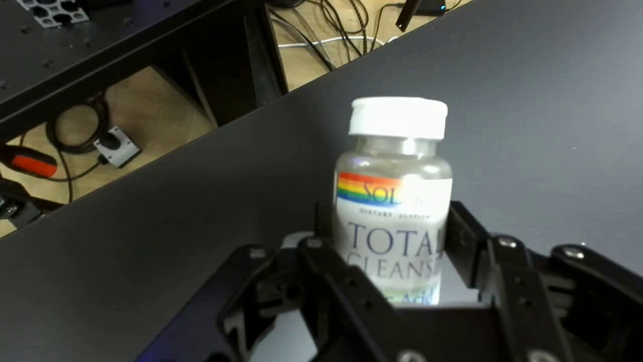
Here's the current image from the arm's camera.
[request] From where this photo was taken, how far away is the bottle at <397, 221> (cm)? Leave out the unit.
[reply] 13.9
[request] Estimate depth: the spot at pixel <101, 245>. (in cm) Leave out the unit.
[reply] 23.9
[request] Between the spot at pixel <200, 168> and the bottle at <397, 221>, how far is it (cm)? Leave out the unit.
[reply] 16.5
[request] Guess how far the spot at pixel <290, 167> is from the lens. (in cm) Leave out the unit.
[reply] 26.4
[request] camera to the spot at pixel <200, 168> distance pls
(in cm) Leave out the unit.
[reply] 25.6
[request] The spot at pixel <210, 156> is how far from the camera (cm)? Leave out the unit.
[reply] 25.9
